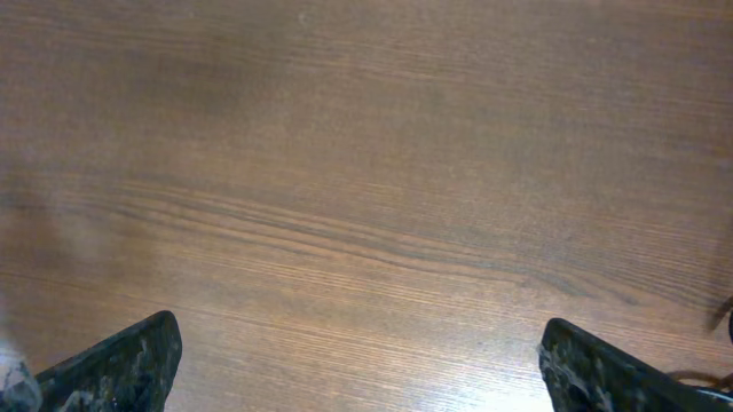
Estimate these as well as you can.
**Say the depth of the spot at (x=424, y=117). Report lengths in cm.**
It's 34.8 centimetres away.

**Find the depth of the spot at (x=400, y=369). Report lengths in cm.**
Its depth is about 32.1 centimetres.

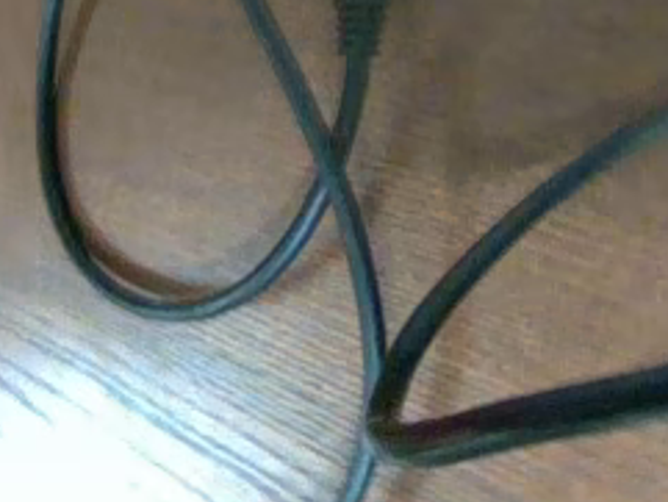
**Say the depth of the spot at (x=431, y=15). Report lengths in cm.**
It's 21.2 centimetres away.

**Find the depth of the spot at (x=486, y=189). Report lengths in cm.**
Its depth is about 20.5 centimetres.

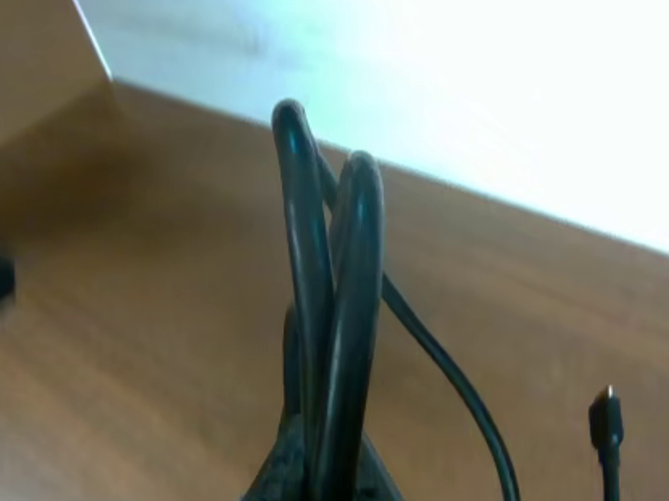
**Say the depth of the spot at (x=592, y=213). Report lengths in cm.**
It's 58.5 centimetres away.

**Find the depth of the spot at (x=260, y=113). Report lengths in cm.**
Its depth is about 81.6 centimetres.

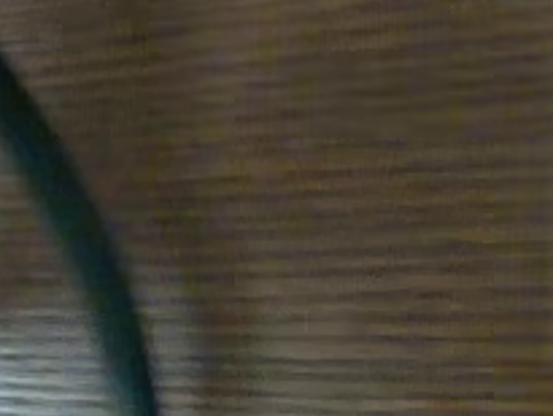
**Say the depth of the spot at (x=114, y=371). Report lengths in cm.**
It's 9.8 centimetres away.

**Find the depth of the spot at (x=57, y=325). Report lengths in cm.**
Its depth is about 10.1 centimetres.

